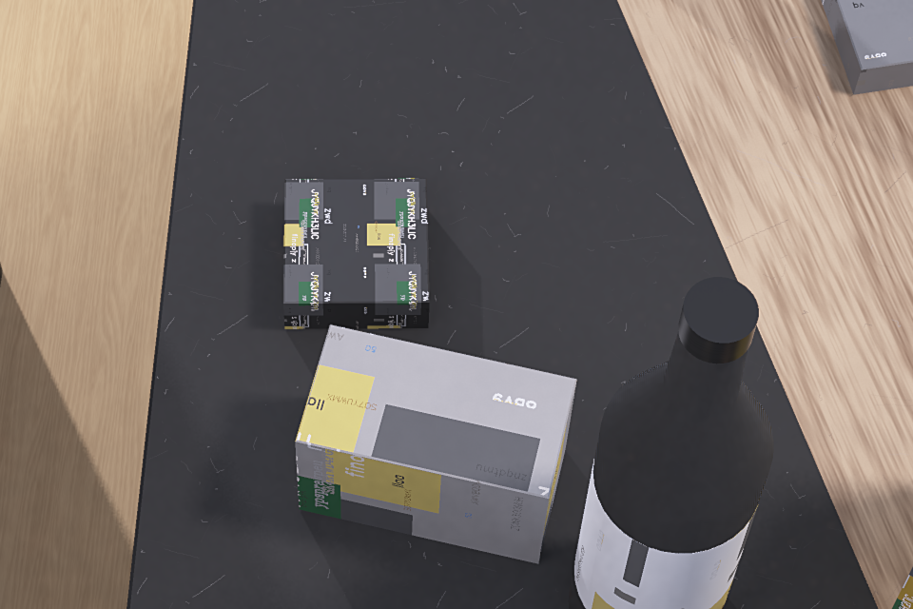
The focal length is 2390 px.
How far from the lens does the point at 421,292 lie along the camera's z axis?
49.32 inches

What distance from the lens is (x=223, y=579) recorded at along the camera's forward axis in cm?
120.0

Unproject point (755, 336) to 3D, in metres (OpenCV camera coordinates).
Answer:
(0.160, 0.017, 1.280)

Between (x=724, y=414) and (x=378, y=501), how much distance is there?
25.6cm

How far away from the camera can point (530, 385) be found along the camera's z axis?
1171 millimetres

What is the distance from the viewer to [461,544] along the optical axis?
3.972 feet

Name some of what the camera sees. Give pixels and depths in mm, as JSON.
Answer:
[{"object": "bottle", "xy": [678, 467], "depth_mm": 1004}]

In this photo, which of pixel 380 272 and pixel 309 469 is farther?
pixel 380 272

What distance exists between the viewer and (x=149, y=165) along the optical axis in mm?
2040

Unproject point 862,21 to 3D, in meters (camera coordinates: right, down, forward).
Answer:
(0.230, -0.160, 1.353)

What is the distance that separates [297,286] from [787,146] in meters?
0.29

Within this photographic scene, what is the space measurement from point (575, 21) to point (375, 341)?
29.1 cm

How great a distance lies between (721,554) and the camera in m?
1.07

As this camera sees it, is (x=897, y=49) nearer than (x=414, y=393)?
No

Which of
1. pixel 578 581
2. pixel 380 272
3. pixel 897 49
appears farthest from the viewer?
pixel 897 49

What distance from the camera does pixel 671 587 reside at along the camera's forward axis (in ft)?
3.56

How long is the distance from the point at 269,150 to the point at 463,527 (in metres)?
0.26

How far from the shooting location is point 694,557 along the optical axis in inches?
41.60
